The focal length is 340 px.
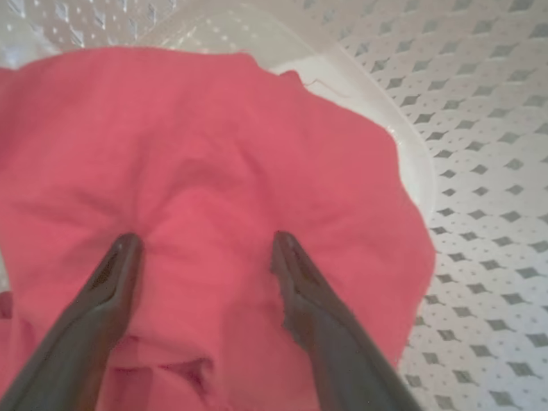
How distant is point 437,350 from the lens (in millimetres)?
155

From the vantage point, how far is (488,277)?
155mm

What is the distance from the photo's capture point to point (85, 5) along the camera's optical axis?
101 mm

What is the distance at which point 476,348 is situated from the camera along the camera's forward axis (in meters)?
0.145

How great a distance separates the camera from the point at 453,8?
4.88 inches

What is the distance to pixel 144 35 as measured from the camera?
133mm

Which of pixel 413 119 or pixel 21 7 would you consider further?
pixel 413 119

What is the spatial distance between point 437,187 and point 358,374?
137 mm

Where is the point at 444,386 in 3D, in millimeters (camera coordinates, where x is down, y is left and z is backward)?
(72, -67, -146)

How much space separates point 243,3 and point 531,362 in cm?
17.2

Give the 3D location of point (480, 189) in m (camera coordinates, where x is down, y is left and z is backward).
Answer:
(-0.007, -0.089, -0.163)

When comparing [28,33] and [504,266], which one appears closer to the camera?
[28,33]

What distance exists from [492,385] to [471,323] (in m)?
0.024

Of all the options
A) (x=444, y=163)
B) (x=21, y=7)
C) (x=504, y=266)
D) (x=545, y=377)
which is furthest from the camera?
(x=444, y=163)

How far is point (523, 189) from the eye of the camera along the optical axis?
147 millimetres

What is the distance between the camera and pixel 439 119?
0.534 ft

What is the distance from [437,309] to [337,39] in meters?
0.128
